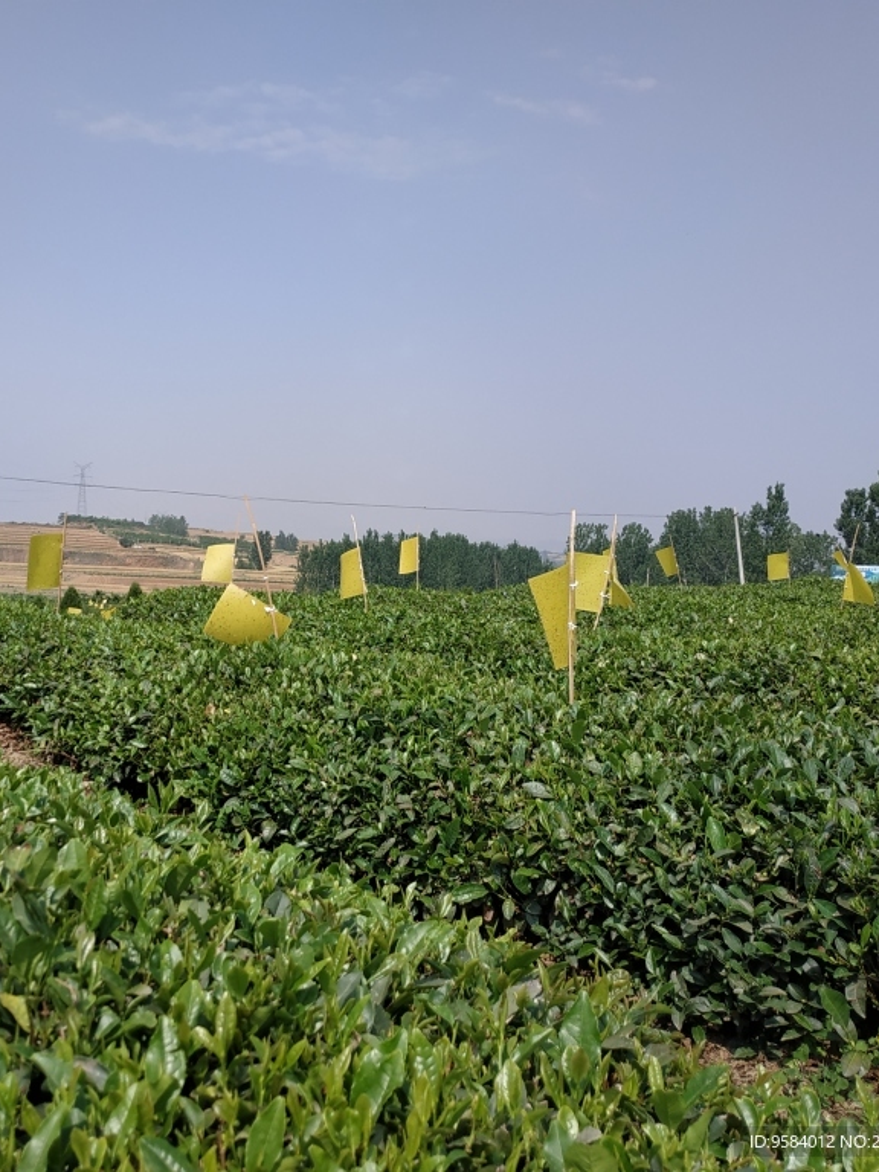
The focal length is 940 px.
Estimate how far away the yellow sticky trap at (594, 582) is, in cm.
596.1
